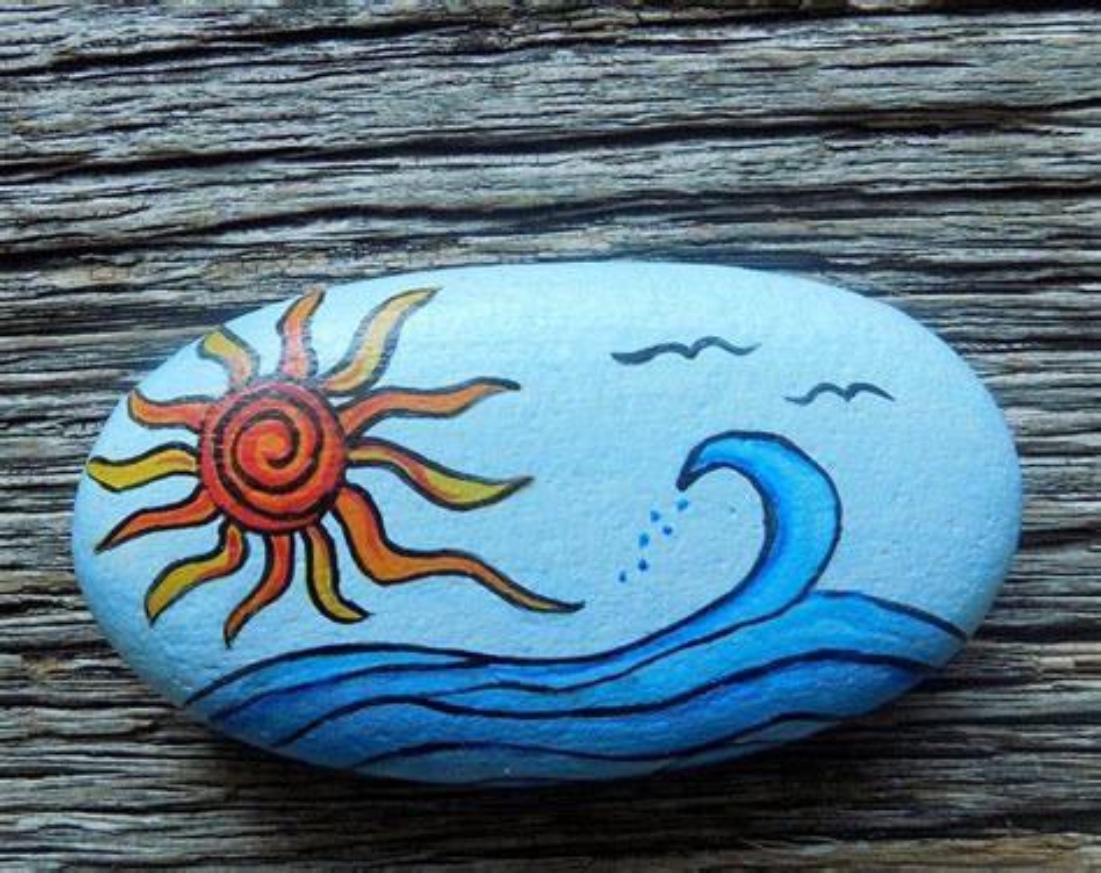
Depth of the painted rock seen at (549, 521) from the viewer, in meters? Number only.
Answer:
0.254
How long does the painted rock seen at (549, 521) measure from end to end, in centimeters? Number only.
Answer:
10.0
